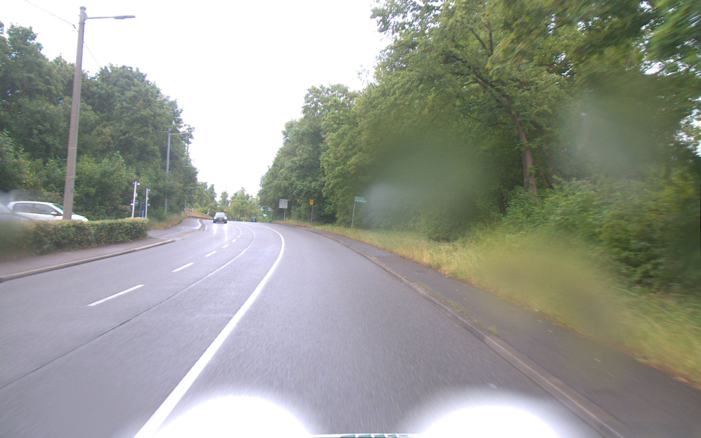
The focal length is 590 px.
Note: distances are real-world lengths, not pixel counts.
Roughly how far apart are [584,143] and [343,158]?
27780 millimetres

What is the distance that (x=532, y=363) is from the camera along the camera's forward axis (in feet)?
19.7

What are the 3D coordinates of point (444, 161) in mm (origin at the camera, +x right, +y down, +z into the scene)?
(3723, -2185, 24849)

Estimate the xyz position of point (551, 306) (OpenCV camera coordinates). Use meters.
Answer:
(2.96, 1.31, 8.96)

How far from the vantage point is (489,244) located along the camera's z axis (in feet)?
69.7

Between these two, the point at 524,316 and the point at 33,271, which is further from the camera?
the point at 33,271

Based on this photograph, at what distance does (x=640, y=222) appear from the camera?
1178 centimetres

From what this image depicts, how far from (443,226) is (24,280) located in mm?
17528

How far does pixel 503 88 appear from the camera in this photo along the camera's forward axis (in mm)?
21202

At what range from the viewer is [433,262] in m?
17.2

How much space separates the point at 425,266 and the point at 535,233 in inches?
163

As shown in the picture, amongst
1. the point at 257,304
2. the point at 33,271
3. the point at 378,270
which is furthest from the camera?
the point at 378,270

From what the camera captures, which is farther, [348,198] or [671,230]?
[348,198]

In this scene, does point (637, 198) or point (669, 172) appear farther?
point (637, 198)

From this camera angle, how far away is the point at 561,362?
5959 mm

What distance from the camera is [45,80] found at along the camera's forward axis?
4558cm

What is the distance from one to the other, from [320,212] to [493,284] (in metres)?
61.5

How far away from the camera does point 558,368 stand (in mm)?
5742

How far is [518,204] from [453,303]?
12344mm

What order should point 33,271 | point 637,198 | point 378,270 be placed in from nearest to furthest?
point 637,198 → point 33,271 → point 378,270

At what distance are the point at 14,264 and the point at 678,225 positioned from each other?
15.5m

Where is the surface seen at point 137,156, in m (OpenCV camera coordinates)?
(-20.87, -5.39, 56.10)

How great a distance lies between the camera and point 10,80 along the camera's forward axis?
47.7 m
